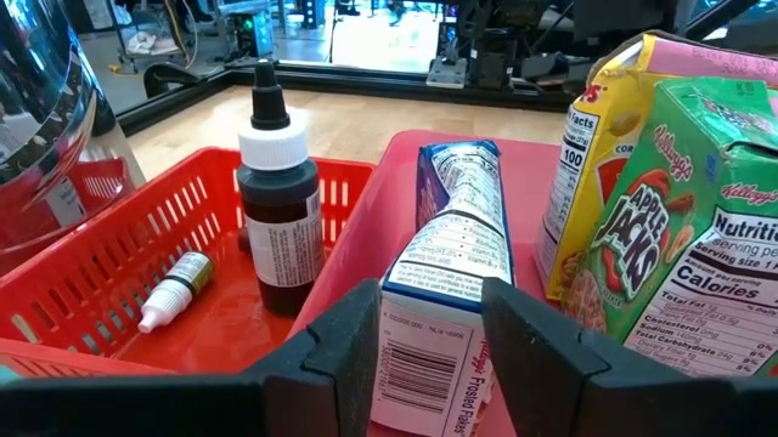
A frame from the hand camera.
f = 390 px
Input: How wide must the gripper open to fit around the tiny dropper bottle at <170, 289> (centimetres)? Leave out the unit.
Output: 1.8
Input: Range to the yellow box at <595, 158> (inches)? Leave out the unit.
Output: 6.8
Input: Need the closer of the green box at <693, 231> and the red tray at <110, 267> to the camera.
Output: green box
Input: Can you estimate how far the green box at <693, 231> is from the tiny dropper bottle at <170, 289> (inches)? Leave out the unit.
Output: 8.3
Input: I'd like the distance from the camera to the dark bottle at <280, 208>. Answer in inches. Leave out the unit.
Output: 6.3
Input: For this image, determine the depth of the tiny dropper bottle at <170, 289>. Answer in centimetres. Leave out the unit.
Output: 19.1
